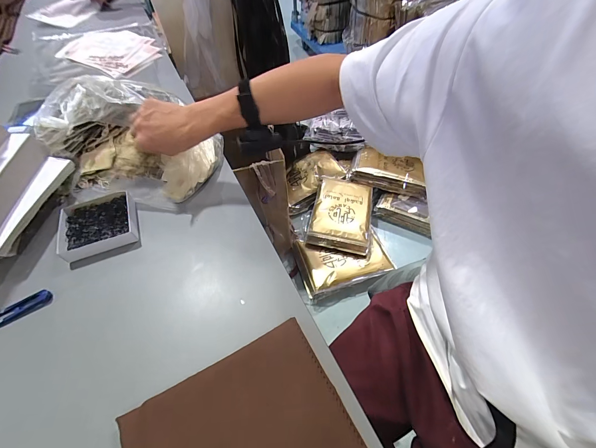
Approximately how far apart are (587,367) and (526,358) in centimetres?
4.9

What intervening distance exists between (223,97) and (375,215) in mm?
1007

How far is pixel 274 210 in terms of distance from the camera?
3.218 feet

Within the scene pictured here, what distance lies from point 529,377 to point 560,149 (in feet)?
0.792

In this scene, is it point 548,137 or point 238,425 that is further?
point 238,425

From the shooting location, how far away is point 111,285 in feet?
1.382

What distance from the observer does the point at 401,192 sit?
128.8 cm

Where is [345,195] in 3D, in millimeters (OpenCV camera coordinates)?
(208, -125, 1238)

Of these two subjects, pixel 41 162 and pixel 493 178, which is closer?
pixel 493 178

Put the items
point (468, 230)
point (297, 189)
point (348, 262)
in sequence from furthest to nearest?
point (297, 189)
point (348, 262)
point (468, 230)

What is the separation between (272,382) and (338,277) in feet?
2.508

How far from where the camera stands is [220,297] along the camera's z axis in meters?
0.420

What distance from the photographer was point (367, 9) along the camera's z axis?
1.444 meters

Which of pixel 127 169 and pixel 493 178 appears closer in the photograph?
pixel 493 178

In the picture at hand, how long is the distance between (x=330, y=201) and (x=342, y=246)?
0.215m

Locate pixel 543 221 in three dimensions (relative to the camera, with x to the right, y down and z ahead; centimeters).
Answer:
(18.6, -0.2, 21.4)

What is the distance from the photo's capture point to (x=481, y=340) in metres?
0.302

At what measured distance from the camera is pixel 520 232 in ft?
0.784

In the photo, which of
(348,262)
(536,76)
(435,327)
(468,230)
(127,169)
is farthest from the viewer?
(348,262)

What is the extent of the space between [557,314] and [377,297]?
0.273 m

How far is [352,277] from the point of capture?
3.518ft

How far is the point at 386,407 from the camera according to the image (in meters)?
0.394

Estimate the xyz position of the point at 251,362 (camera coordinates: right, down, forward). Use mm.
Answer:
(-57, 167, 341)
